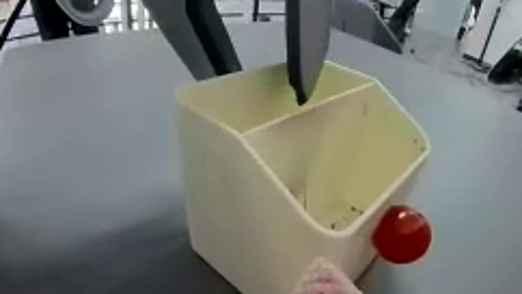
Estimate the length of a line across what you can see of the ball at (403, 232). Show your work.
True size ~ 3.1 cm
Edges: (389, 262), (415, 210)
Size in pixels = sqrt((415 - 389)**2 + (262 - 210)**2) = 58 px
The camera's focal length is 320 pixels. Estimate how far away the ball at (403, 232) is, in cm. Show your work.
Distance from the camera = focal length * true size / size in pixels = 320 * 3.1 / 58 = 17.1 cm
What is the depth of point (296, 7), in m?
0.165
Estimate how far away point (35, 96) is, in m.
0.355
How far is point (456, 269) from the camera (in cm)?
22.2
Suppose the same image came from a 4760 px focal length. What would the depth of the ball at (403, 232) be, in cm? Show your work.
Distance from the camera = focal length * true size / size in pixels = 4760 * 3.1 / 58 = 254.4 cm
